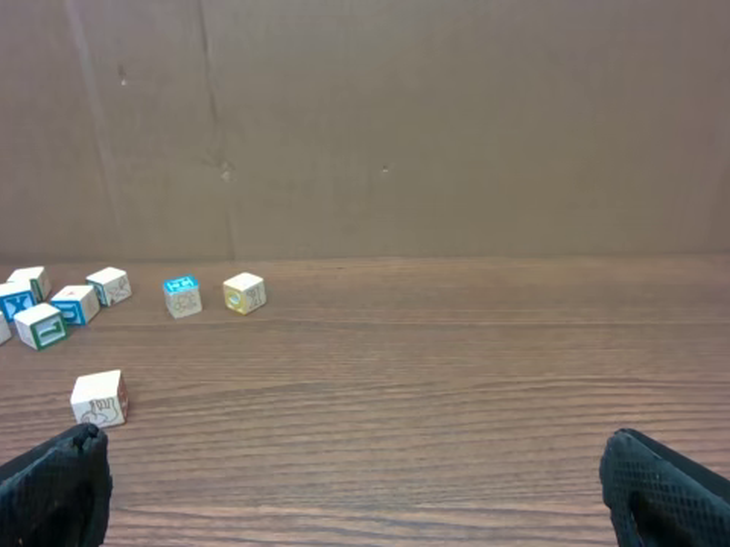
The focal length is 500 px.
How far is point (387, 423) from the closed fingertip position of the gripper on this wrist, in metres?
0.276

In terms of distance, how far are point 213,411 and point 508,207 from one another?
1.380 feet

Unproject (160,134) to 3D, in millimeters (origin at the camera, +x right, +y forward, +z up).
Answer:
(-241, 579, 164)

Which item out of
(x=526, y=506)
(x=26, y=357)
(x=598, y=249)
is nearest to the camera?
(x=526, y=506)

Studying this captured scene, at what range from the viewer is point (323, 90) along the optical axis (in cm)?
55.5

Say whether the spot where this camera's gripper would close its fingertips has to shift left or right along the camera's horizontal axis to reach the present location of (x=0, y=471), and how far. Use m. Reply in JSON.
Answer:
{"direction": "left", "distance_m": 0.053}

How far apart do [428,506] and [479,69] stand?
0.452 metres

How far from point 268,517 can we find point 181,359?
196 millimetres

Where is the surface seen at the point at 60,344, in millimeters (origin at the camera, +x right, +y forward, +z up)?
(-289, 467, -67)

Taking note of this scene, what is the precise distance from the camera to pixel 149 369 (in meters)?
0.426

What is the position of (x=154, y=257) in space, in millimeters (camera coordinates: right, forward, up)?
(-278, 650, 21)

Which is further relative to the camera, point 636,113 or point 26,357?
point 636,113

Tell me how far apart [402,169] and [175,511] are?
1.412 feet

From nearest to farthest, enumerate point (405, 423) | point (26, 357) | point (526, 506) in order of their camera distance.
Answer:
point (526, 506) → point (405, 423) → point (26, 357)

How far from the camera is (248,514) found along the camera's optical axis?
0.294 metres

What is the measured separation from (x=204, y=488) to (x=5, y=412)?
0.193 m

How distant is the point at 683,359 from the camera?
425 millimetres

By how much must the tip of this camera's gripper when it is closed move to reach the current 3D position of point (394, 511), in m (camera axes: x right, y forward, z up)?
(0.018, 0.199, -0.107)

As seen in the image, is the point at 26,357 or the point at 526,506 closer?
the point at 526,506

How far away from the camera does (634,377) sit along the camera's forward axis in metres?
0.404

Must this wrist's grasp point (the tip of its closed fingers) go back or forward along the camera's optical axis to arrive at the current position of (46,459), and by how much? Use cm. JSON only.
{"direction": "back", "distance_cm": 2.0}

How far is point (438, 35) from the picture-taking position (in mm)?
530

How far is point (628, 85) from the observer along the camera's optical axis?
21.64 inches

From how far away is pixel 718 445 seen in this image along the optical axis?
0.334 metres

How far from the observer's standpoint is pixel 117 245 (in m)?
0.644

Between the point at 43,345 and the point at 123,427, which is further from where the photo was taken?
the point at 43,345

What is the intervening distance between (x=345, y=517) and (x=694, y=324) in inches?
15.44
